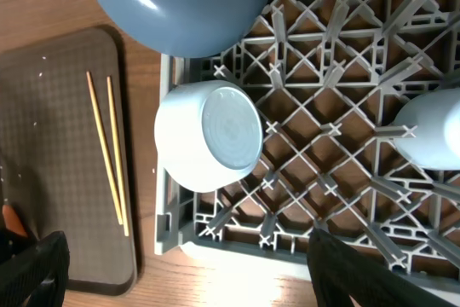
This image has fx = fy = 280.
[request] Left of the end effector or right of it, where's the pale blue bowl near (209, 135)?
[reply] Easy: right.
[request] Does the TCP fall short of the pale blue bowl near (209, 135) after 96 mm along its heading? Answer yes or no.
[reply] yes
[request] Measure the gap from the fingertips to the white cup near (432, 128).
[reply] About 234 mm straight-line.
